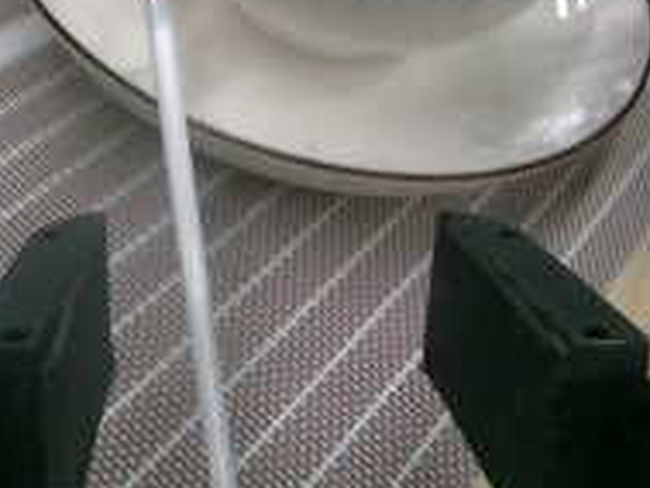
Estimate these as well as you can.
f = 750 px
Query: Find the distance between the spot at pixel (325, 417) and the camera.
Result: 161 mm.
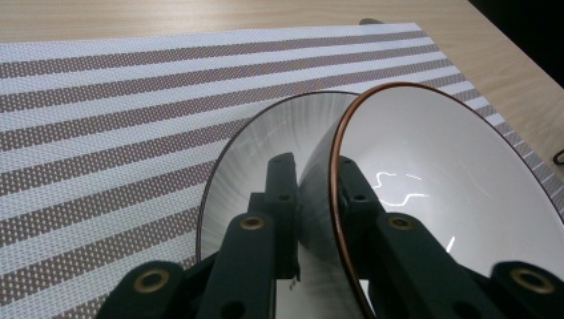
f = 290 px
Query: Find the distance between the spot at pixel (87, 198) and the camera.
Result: 135 mm.
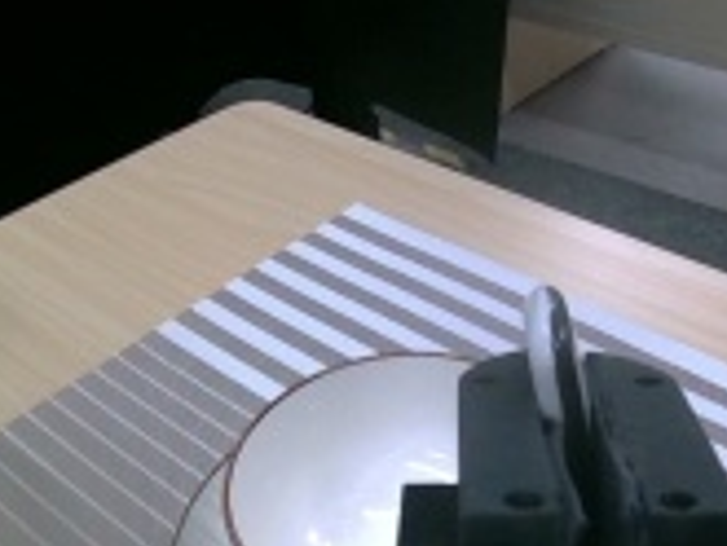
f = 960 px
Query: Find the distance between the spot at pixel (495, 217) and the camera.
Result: 560 mm.
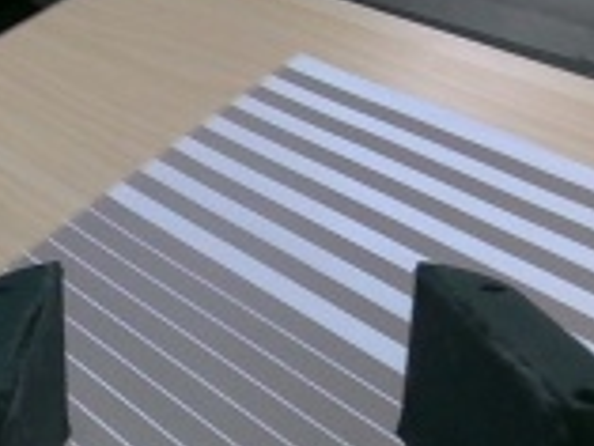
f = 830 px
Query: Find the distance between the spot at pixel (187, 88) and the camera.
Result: 453 mm.
